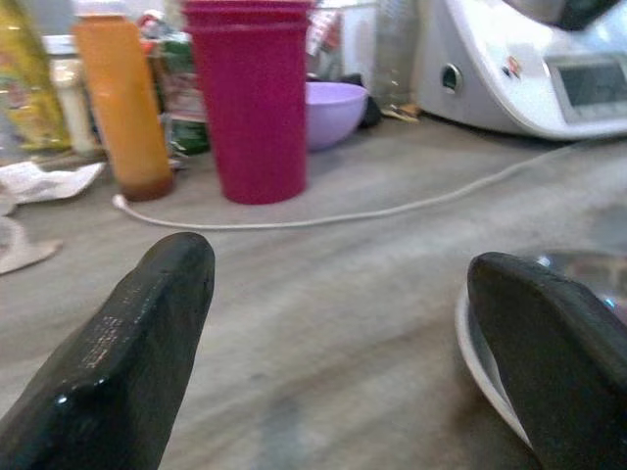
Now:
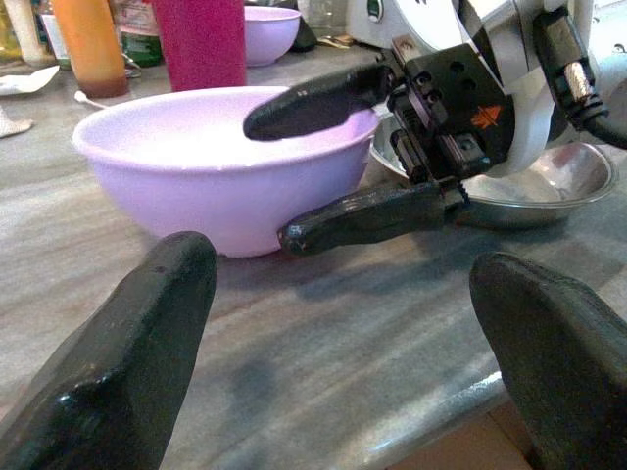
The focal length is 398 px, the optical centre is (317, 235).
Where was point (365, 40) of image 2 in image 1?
[438, 113]
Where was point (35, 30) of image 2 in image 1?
[87, 121]
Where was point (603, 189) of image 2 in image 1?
out of view
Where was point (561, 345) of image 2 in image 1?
on the gripper
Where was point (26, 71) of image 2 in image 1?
[73, 165]
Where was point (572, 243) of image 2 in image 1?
out of view
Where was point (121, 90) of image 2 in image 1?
[166, 190]
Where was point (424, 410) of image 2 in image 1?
out of view
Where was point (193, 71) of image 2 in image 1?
[244, 175]
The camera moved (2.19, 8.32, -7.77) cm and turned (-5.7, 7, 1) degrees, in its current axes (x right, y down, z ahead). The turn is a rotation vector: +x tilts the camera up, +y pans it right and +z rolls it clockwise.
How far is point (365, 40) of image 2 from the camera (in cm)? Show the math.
Match in image 1: (438, 113)
Lens distortion: small
Corrected for the turn = (438, 113) rotated by (5.7, -7, -1) degrees = (387, 71)
Shift in y = 71 - 40 = 31 px
Pixels from centre = 71 - 235 = -164 px
Depth = (focal length × move down - pixels from centre × move ahead) / shift = (398 × 8.32 - (-164) × (-7.77)) / 31 = (3311.36 - 1274.28) / 31 = 2037.08 / 31 = 65.7 cm
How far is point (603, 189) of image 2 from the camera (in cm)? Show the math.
Match in image 1: out of view, so can't triangulate
Estimated depth ≈ 21.2 cm
